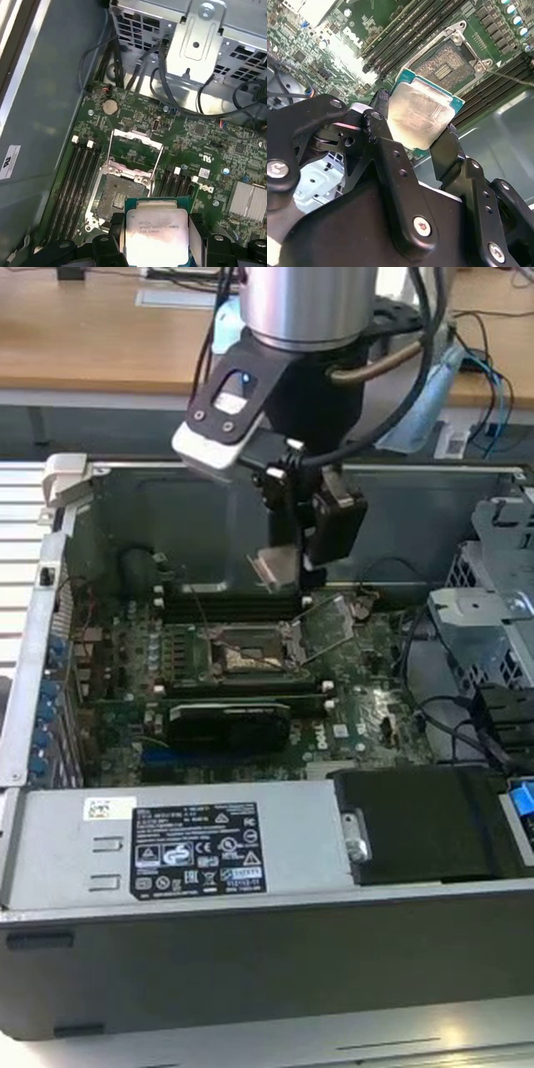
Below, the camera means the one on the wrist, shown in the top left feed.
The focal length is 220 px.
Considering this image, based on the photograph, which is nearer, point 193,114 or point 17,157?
point 17,157

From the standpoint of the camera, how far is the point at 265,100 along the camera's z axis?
23.1 cm

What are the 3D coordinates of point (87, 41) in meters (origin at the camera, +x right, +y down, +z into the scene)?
(-0.054, -0.109, 0.265)

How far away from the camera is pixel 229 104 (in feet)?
0.998

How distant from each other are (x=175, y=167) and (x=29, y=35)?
0.202 metres

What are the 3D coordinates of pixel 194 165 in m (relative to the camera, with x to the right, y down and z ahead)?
(0.081, 0.043, 0.287)

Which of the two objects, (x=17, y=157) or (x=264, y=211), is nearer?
(x=17, y=157)

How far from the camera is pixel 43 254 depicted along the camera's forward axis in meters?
0.097

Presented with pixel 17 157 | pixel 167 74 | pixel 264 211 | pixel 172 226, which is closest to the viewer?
pixel 172 226

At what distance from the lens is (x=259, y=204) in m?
0.270

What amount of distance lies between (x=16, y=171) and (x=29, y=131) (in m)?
0.038

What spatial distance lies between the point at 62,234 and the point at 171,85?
0.249 m

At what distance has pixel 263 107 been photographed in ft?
0.928

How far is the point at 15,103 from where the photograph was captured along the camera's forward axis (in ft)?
0.517

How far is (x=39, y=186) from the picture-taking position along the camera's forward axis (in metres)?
0.262

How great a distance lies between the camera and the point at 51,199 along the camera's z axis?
0.294 meters

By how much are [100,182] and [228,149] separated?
174 mm

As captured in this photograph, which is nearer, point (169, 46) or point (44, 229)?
point (169, 46)

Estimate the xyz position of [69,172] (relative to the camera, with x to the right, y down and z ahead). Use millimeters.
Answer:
(-84, 51, 294)

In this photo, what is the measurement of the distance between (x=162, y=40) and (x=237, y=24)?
0.078 metres

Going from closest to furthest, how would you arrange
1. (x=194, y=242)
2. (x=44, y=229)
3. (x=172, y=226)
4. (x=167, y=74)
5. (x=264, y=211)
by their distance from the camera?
(x=194, y=242) < (x=172, y=226) < (x=167, y=74) < (x=264, y=211) < (x=44, y=229)

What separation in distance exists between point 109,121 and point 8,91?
0.509ft

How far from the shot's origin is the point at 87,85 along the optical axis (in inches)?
11.77
